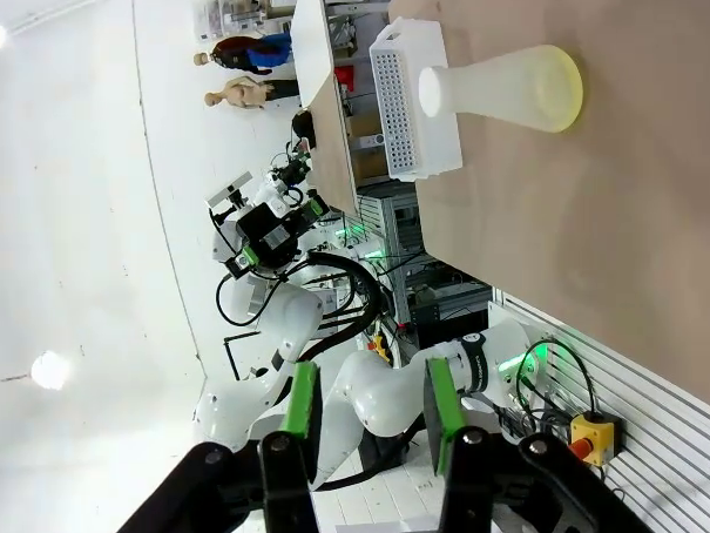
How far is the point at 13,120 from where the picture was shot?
3.420 meters

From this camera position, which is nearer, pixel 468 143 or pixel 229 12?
pixel 468 143

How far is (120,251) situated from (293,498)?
15.602ft

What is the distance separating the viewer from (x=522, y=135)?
1.713 ft

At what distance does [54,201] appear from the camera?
3768 mm

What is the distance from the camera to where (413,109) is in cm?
85.4

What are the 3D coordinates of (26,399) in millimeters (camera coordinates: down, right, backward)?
(1633, -4130, -4024)

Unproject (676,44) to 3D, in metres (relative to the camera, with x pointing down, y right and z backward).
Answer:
(-0.192, 0.272, -0.251)

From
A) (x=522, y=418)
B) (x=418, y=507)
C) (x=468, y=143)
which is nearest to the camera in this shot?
(x=468, y=143)

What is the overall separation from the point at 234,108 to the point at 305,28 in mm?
2617

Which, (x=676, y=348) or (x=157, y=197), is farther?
(x=157, y=197)

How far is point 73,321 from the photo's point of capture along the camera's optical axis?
407.2cm

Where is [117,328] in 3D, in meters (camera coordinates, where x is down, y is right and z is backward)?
(0.677, -2.671, -4.265)

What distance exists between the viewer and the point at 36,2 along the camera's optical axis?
3.162 m

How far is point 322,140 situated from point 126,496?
10.040 feet

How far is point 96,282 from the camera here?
13.419 feet

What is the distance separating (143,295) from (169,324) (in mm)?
444

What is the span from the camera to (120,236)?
4088 millimetres

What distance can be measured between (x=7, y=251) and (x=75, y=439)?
7.296 feet

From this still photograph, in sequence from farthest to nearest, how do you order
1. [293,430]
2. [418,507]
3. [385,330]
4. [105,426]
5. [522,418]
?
[105,426]
[418,507]
[385,330]
[522,418]
[293,430]

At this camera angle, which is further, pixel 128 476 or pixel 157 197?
pixel 157 197

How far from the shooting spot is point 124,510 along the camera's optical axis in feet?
8.437

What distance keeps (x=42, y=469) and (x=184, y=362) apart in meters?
2.097
